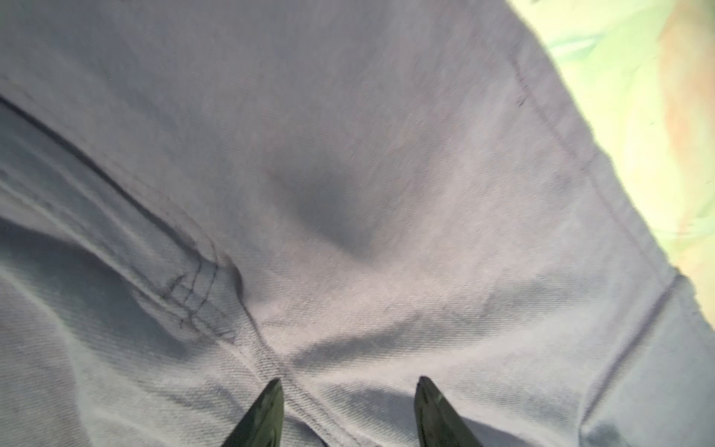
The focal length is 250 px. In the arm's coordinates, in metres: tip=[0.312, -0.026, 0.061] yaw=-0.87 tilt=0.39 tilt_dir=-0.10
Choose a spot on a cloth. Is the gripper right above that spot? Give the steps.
Cloth: at (314, 193)
Where the gripper would land: (320, 318)
Error right in the image: about -0.002 m
Error up in the image: about 0.066 m
Image right, in the arm's axes = (cos(yaw), sin(yaw)) = (cos(-0.87), sin(-0.87)) = (0.645, -0.764)
Image up, in the arm's axes = (-sin(yaw), cos(yaw)) = (0.764, 0.645)
Move = error right * image right + error up * image up = -0.002 * (0.645, -0.764) + 0.066 * (0.764, 0.645) = (0.049, 0.044) m
New position = tip + move = (0.312, -0.026) + (0.049, 0.044) = (0.361, 0.018) m
Length of the move = sqrt(0.049^2 + 0.044^2) = 0.066 m
Lined up (within 0.02 m)? 0.066 >= 0.02, so no
